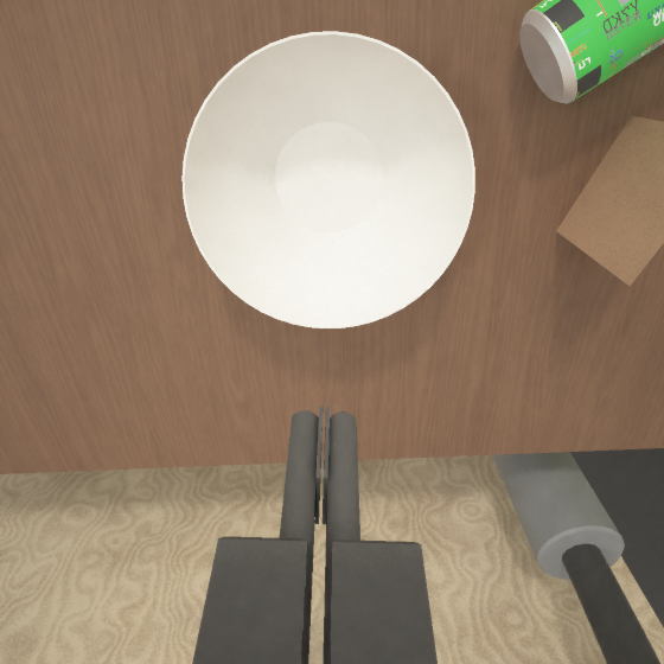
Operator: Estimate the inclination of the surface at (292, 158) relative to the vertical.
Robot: around 90°
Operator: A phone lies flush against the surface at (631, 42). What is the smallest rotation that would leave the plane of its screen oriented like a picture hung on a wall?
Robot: around 66°
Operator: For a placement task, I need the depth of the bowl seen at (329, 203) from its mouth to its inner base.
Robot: around 5.6cm
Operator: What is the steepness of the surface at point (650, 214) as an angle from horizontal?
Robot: around 90°
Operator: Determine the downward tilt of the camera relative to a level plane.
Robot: around 60°
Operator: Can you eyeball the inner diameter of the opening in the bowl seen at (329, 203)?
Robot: around 15.9cm
